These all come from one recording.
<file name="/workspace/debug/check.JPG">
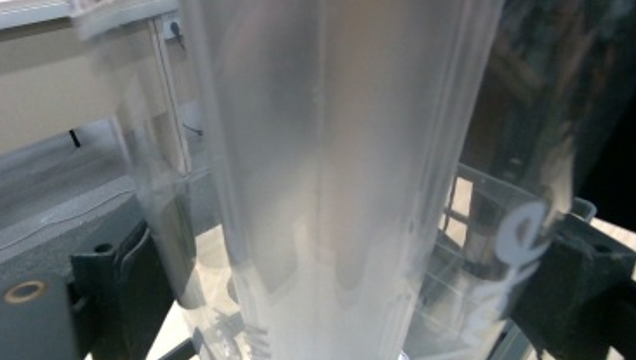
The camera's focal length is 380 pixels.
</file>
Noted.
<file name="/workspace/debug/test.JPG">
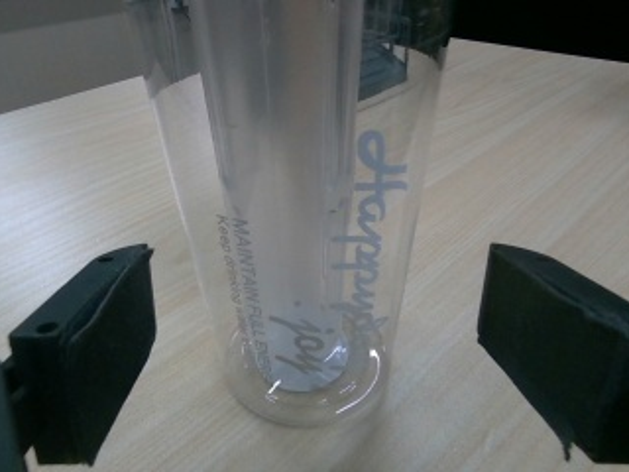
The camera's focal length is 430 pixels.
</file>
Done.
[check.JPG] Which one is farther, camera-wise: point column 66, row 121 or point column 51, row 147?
Probably point column 51, row 147.
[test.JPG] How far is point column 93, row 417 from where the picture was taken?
3 inches.
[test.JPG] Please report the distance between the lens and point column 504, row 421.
6 inches from the camera.
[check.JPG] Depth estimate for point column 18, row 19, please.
Around 40 inches.
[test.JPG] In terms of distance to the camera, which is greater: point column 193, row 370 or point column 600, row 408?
I think point column 193, row 370.
